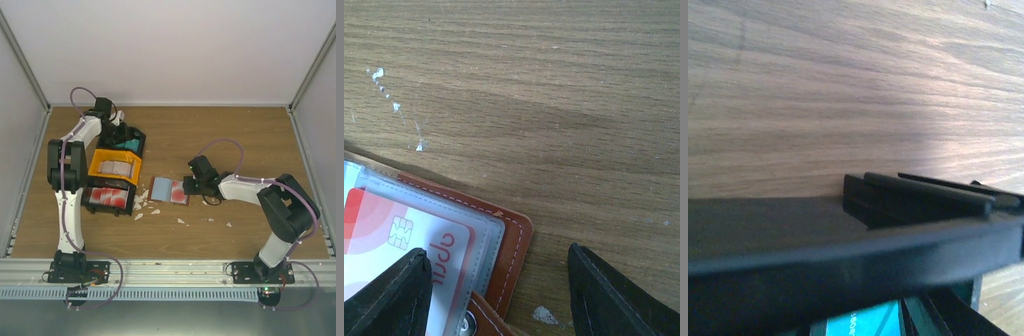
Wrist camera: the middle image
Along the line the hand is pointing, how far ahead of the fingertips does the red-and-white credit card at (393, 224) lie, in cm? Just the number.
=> 1.2
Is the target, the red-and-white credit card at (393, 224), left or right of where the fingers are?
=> left
